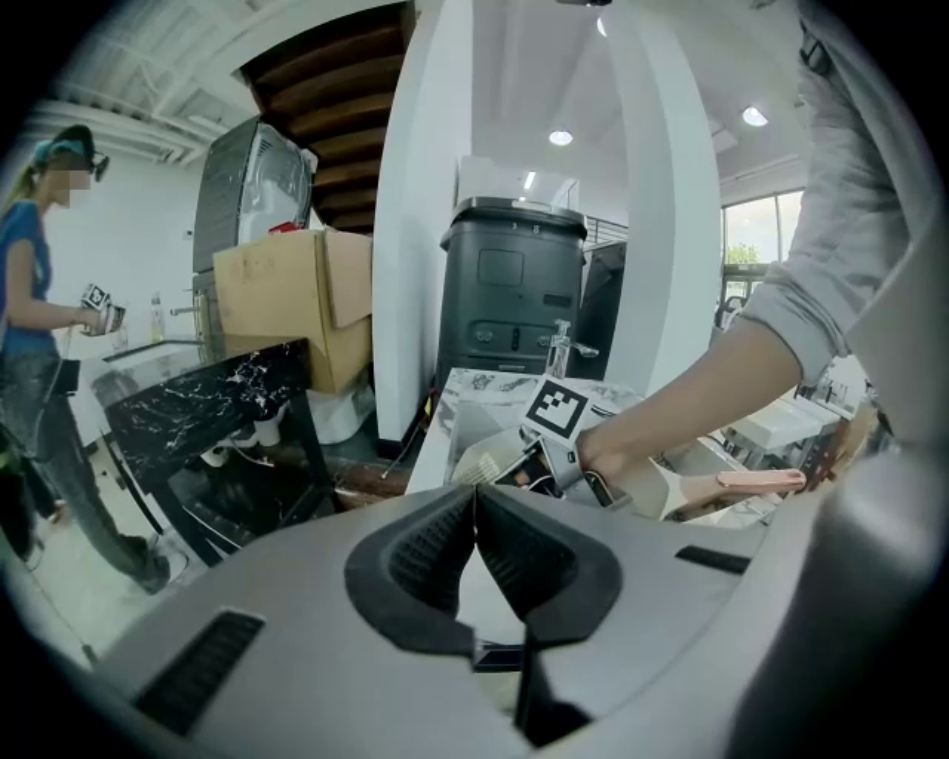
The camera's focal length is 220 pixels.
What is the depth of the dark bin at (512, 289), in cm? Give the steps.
Physical size: about 53.8 cm
Opposite edges: (443, 294), (580, 298)
Size in pixels = sqrt((580 - 443)^2 + (298 - 294)^2) = 137 px
Depth = focal length * physical size / size in pixels = 220 * 53.8 / 137 = 86.4 cm
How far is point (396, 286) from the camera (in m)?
0.711
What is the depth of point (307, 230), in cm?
43.2
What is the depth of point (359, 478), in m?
0.815
